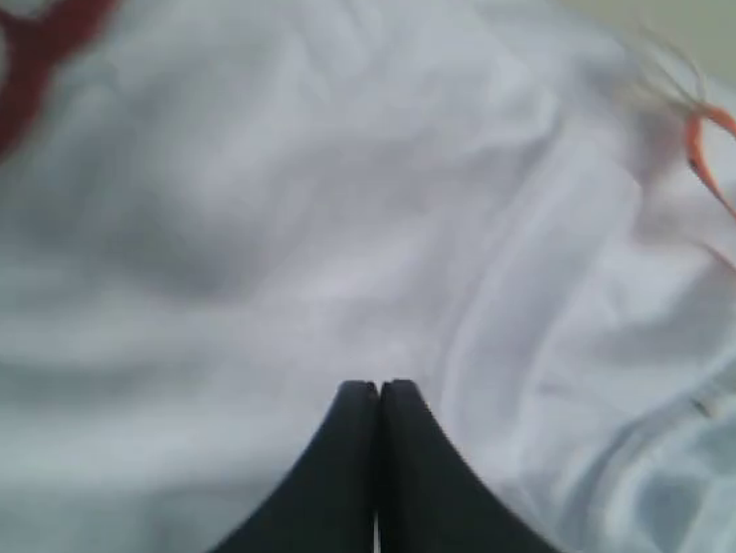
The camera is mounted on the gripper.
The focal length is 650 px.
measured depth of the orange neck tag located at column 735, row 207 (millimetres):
190
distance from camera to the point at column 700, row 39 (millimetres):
195
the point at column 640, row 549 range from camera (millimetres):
181
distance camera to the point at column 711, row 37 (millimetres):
195
